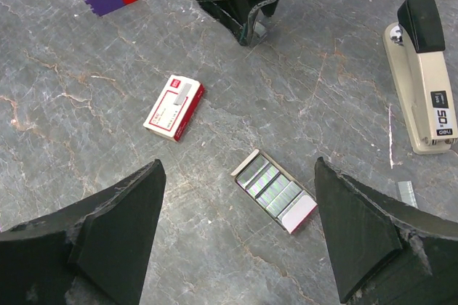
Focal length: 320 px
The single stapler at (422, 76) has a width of 0.05 m.
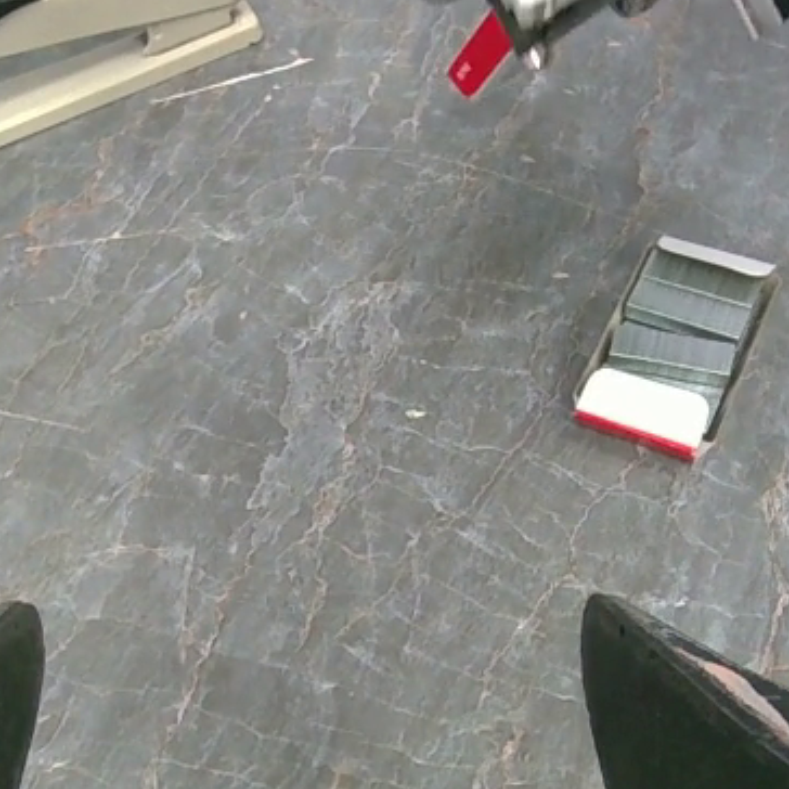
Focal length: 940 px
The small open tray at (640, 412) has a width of 0.04 m.
